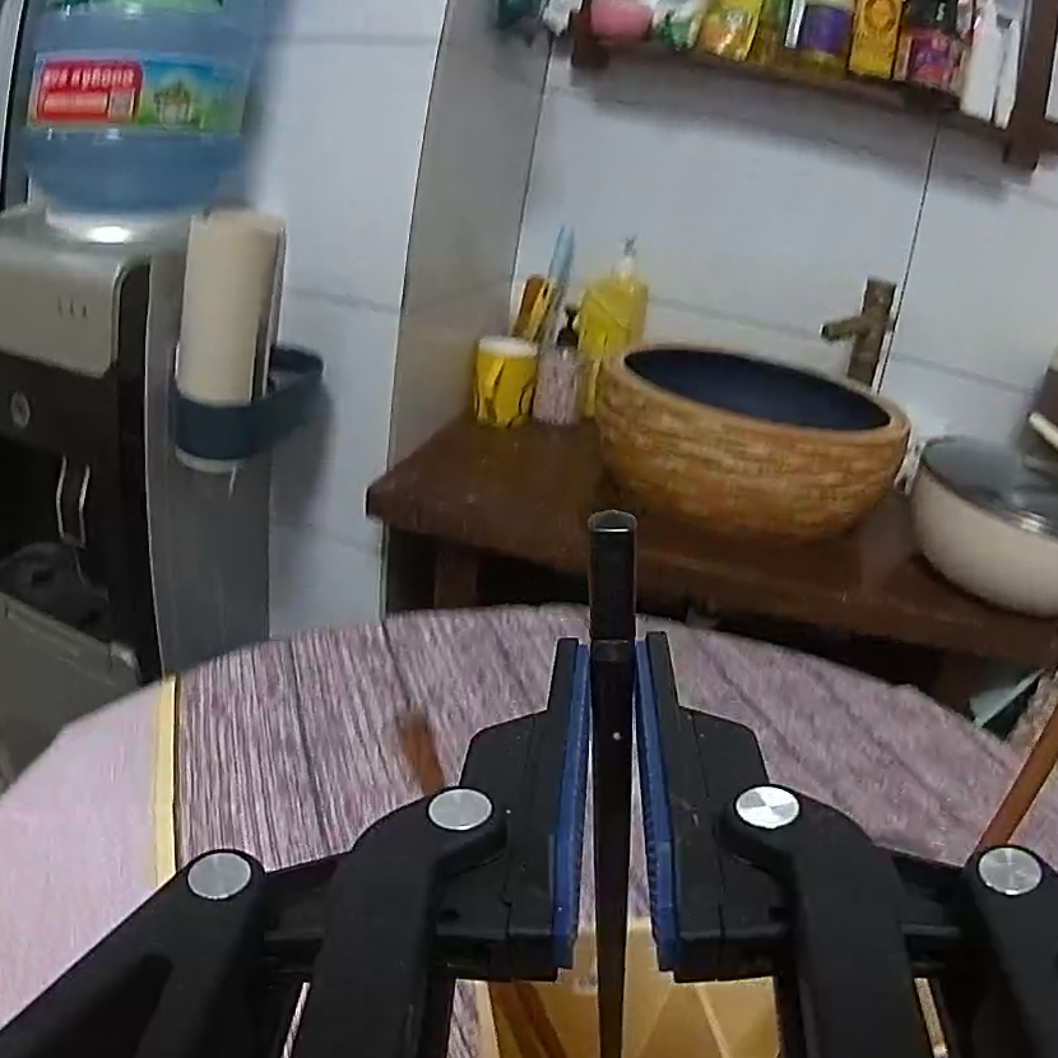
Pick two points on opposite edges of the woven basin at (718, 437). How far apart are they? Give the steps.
Real size ~ 33.8 cm
Edges: (597, 409), (891, 483)
Apparent size = sqrt((891 - 597)**2 + (483 - 409)**2) = 303 px
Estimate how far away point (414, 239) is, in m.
0.814
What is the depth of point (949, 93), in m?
0.898
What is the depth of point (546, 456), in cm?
99.6
